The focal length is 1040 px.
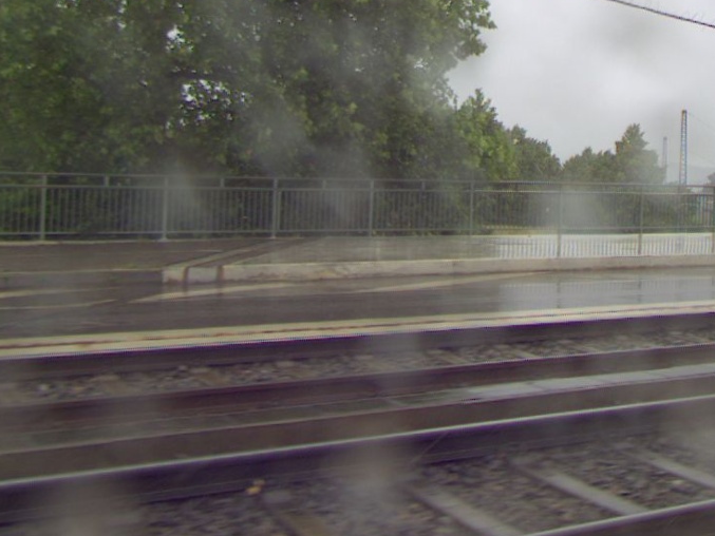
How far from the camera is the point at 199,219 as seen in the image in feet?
71.4

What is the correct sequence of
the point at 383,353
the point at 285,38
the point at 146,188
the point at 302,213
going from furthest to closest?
the point at 302,213
the point at 146,188
the point at 285,38
the point at 383,353

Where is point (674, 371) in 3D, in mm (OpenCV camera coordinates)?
(2114, 661, 6893)

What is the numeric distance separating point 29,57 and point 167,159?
3.46 meters

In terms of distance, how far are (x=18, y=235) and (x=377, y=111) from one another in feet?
25.2

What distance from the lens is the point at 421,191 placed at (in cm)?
2460

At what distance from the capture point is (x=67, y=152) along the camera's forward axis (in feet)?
65.9

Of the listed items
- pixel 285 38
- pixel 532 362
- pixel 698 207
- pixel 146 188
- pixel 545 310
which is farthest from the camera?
pixel 698 207

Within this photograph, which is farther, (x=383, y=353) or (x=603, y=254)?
(x=603, y=254)

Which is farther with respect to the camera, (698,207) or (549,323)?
(698,207)

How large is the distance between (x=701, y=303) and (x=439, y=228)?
14364mm

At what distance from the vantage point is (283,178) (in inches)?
902

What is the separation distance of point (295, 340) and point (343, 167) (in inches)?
594

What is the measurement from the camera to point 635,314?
383 inches

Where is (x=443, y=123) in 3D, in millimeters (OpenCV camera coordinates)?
(1856, -3010, 22285)

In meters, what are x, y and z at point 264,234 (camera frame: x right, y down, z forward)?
(-1.80, -0.65, 20.70)

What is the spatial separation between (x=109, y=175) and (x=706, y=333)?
14285 mm

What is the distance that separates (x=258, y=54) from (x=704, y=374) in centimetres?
1459

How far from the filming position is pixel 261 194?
73.9ft

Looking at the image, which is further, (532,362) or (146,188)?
(146,188)

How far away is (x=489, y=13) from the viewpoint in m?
26.4

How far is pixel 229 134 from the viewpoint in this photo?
20.8 m

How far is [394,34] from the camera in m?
22.4
